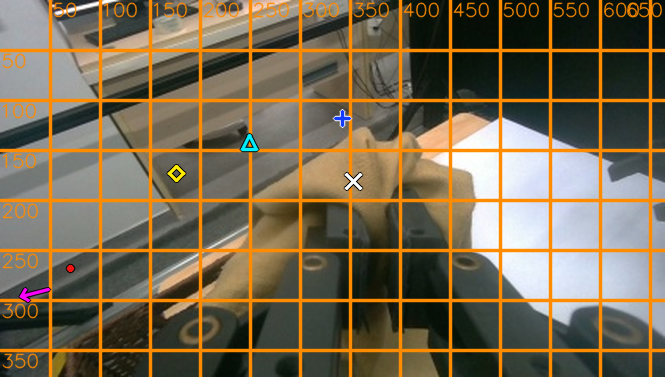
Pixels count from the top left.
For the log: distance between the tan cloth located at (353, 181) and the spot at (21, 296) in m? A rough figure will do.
Roughly 1.8 metres.
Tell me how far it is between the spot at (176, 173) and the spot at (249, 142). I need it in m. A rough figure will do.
Roughly 0.4 metres.
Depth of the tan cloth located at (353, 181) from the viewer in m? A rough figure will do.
Roughly 0.1 metres.
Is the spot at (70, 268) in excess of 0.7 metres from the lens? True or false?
True.
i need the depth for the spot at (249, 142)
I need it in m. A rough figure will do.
Roughly 2.0 metres.
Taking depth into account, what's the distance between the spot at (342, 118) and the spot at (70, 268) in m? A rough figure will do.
Roughly 1.5 metres.
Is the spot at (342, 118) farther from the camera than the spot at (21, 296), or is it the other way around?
The spot at (342, 118).
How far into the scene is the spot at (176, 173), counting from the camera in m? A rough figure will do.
Roughly 1.9 metres.
